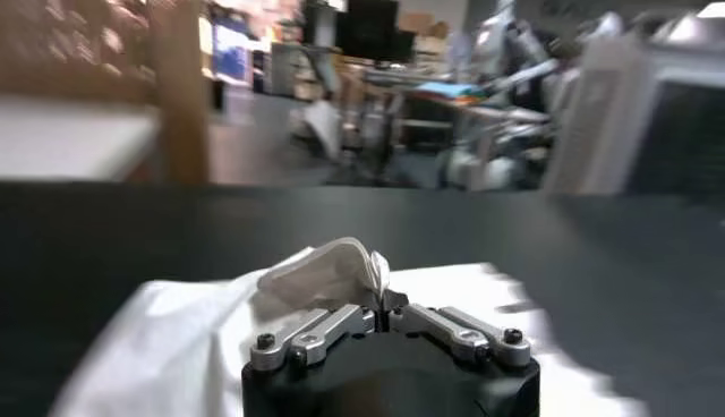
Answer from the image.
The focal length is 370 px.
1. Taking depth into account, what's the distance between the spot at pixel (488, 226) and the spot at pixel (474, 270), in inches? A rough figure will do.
Around 6 in.
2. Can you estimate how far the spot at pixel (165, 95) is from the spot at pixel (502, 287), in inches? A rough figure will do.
Around 41 in.
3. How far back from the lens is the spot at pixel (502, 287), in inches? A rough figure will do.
Around 17 in.
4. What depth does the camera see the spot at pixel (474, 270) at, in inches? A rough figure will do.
Around 18 in.
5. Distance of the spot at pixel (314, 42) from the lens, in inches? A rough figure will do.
Around 113 in.
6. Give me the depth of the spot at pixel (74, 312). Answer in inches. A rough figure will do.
Around 12 in.
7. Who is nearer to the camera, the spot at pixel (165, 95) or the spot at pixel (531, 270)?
The spot at pixel (531, 270).
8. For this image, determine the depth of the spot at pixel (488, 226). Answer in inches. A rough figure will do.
Around 22 in.
